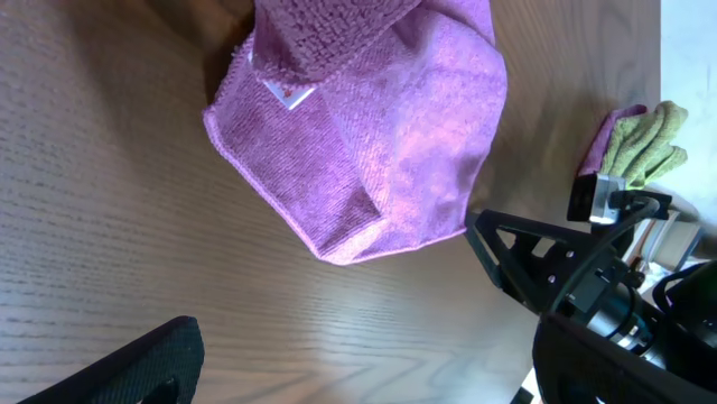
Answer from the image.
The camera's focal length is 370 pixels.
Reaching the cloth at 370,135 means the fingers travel 0.5 centimeters right, 2.5 centimeters up and 9.9 centimeters forward.
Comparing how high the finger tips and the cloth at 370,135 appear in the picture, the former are lower.
